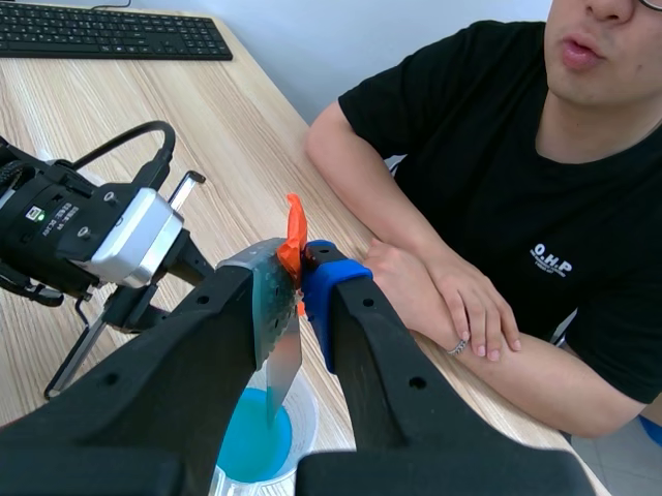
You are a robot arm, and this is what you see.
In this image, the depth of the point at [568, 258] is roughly 52.4 cm.
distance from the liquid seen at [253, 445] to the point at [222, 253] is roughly 22.1 cm
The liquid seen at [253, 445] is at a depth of 35.7 cm.
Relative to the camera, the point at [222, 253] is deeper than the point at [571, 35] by 12.5 cm.
